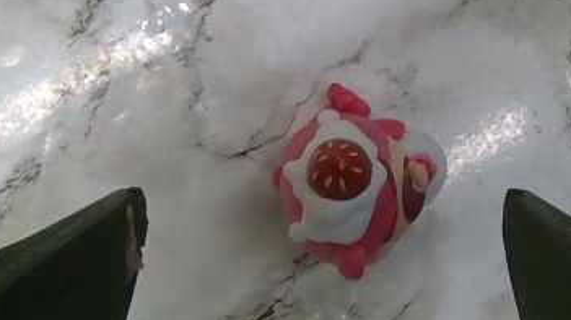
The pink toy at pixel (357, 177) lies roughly 0.019 meters from the fingertips.
